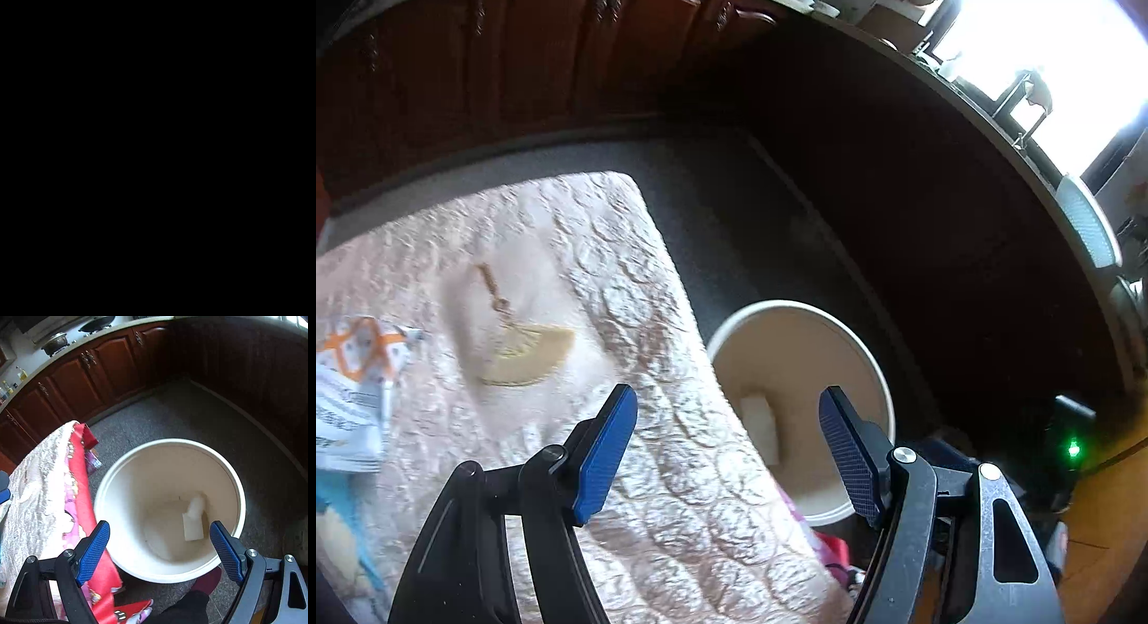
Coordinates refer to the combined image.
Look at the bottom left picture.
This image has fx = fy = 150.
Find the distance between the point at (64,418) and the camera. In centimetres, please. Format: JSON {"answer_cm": 108.6}
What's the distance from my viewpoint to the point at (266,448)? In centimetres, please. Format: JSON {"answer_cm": 72.4}
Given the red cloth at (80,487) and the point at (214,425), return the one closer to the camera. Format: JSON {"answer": "red cloth at (80,487)"}
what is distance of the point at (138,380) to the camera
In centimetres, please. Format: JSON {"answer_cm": 116.0}
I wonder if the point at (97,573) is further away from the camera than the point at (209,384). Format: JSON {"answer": false}
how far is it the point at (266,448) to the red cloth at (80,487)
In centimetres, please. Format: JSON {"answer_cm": 98.8}
